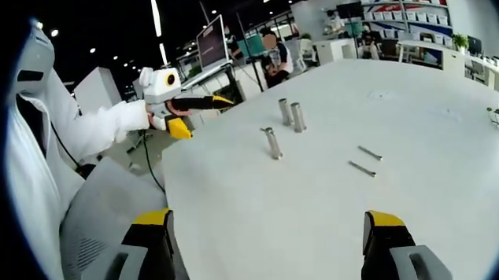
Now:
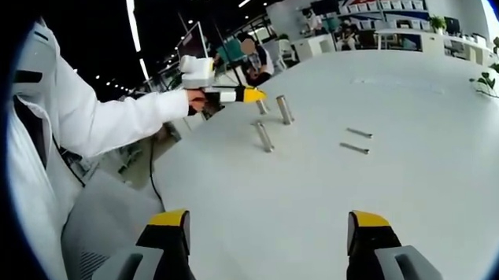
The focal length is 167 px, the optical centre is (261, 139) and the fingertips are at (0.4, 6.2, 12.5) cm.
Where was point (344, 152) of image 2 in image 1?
[351, 171]
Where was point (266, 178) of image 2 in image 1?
[269, 187]
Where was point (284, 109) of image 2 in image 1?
[297, 117]
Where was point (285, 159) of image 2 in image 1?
[292, 169]
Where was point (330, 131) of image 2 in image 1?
[340, 147]
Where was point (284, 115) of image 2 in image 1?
[296, 122]
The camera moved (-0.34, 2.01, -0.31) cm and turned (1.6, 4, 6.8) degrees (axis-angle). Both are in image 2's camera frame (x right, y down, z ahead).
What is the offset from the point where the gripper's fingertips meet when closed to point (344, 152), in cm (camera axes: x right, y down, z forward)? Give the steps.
Same point in image 1: (351, 171)
Lens distortion: too large to triangulate
Depth: about 23.7 cm
Right of the camera: about 12.9 cm
Down from the camera: about 1.9 cm
Offset = (right, down, depth) - fingertips = (12.9, 1.9, 23.7) - (0.4, 6.2, 12.5) = (12.5, -4.3, 11.2) cm
Is that point where the fingertips would close? no
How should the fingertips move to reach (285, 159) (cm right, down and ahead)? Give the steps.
Same point in image 1: (292, 169)
Lens distortion: too large to triangulate
Depth: about 28.1 cm
Right of the camera = (x - centre x) * depth / focal length = (285 - 261) * 28.1 / 167 = 4.0 cm
Down from the camera = (y - centre y) * depth / focal length = (159 - 139) * 28.1 / 167 = 3.4 cm
Offset = (right, down, depth) - fingertips = (4.0, 3.4, 28.1) - (0.4, 6.2, 12.5) = (3.6, -2.8, 15.6) cm
Is that point where the fingertips would close? no
